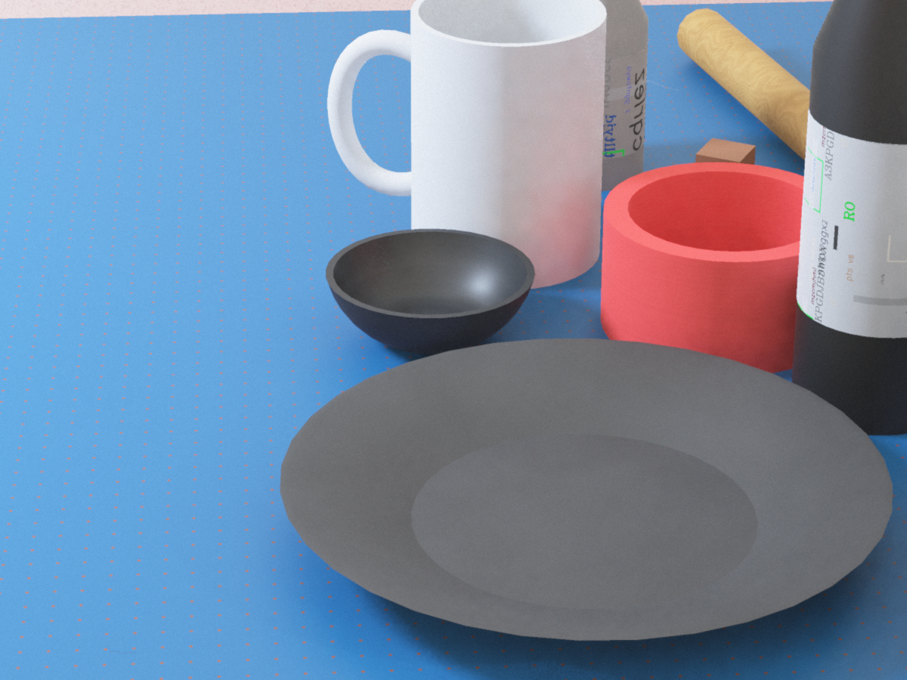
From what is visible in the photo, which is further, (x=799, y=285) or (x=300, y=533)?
(x=799, y=285)

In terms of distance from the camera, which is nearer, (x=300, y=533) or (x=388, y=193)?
(x=300, y=533)

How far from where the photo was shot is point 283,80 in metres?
1.358

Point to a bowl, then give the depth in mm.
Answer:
[430,287], 1138 mm

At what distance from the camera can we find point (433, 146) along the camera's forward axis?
1.140 metres

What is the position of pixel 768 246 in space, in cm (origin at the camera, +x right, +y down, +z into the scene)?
(12.6, -3.7, 114.8)

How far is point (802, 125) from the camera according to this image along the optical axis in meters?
1.256

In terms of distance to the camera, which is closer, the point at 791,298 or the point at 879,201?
the point at 879,201

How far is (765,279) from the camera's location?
3.509 ft

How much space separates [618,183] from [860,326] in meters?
0.237

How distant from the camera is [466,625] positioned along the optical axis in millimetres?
891

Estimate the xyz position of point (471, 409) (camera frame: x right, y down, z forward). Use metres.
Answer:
(0.006, 0.025, 1.039)

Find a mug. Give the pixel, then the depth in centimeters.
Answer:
(496,124), 112.1 centimeters

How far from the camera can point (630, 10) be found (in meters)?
1.216

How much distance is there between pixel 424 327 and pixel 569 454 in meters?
0.086

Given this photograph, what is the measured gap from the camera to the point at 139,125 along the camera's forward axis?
1.308 metres

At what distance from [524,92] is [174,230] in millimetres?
177

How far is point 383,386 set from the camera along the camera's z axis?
3.402 feet

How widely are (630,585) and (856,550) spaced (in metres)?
0.075
